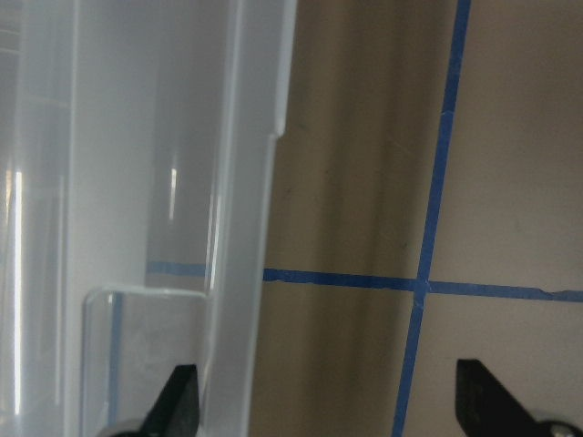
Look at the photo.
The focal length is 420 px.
The depth at the spot at pixel x=280, y=384 is thirteen inches.
The camera is separated from the spot at pixel x=453, y=309 by fourteen inches.
Relative to the camera, the spot at pixel x=342, y=383 sits at a depth of fourteen inches.
Relative to the camera, the spot at pixel x=404, y=163 sits at a depth of thirteen inches.
From where the picture was taken, the spot at pixel x=352, y=232 is about thirteen inches away.
The depth of the spot at pixel x=536, y=25 is twelve inches.
The Euclidean distance from the spot at pixel x=404, y=163 to the spot at pixel x=536, y=25 measures six inches.
The range from the camera to the spot at pixel x=218, y=115 is twelve inches.
